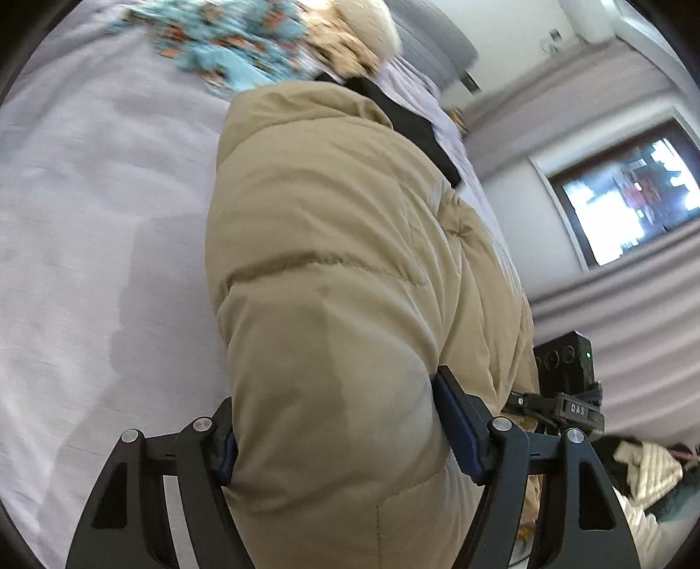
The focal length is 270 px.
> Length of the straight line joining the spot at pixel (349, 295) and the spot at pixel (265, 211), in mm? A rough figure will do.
about 45mm
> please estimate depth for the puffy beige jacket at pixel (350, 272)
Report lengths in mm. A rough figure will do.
about 89mm
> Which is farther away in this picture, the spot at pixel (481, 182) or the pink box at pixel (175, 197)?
No pink box in view, so I can't say.
